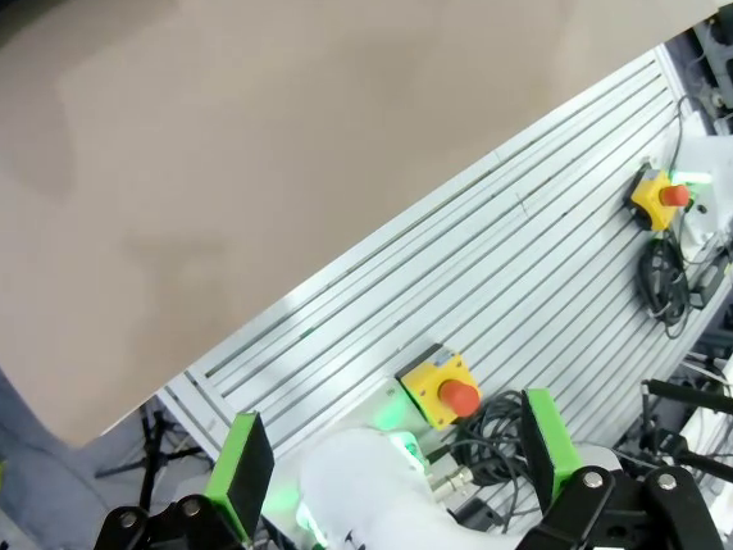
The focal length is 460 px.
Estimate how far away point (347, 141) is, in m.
0.40
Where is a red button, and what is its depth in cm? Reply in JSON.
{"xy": [458, 395], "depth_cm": 51.8}
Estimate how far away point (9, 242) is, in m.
0.29
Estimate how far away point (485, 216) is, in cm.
61.9
